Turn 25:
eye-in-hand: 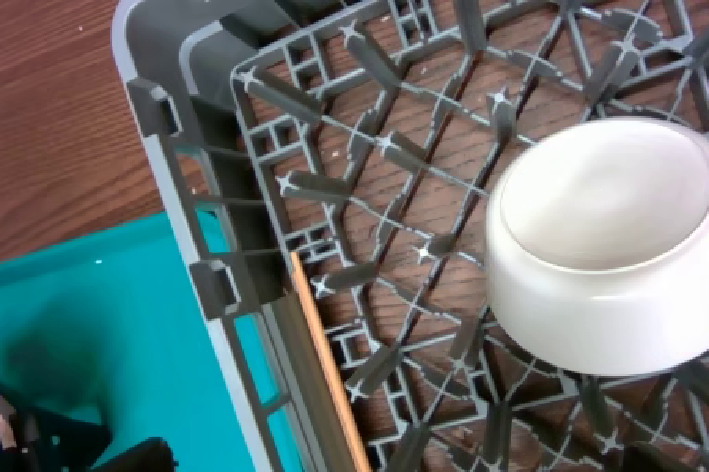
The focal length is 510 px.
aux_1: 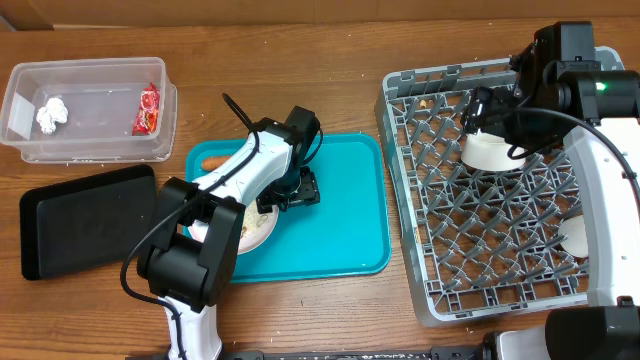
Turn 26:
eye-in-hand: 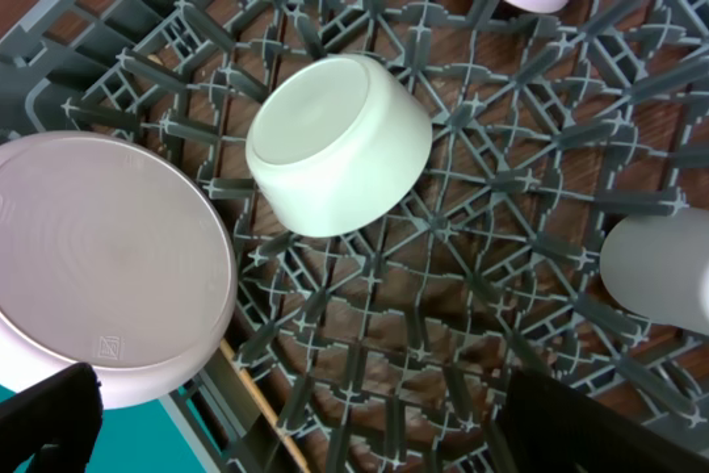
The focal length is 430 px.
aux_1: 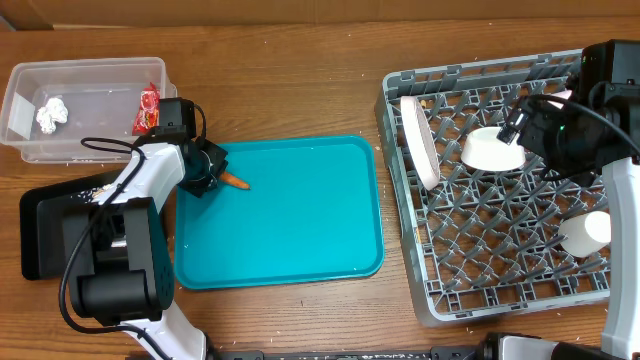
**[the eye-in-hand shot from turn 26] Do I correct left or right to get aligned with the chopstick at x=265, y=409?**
left

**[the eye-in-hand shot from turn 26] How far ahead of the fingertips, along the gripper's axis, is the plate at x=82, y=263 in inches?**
5.3 in

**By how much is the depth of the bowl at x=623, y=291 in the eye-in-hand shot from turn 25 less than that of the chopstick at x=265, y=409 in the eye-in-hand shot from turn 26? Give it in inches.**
6.6 in

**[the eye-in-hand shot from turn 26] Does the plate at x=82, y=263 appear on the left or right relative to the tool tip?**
left

